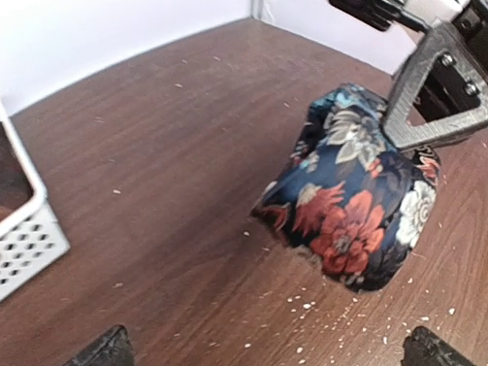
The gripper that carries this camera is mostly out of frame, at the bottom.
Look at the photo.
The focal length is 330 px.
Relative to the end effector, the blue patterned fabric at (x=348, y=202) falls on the right.
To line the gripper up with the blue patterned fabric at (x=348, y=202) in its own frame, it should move 1.1 in to the right and 1.3 in up.
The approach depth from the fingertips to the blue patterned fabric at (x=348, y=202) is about 1.5 in.
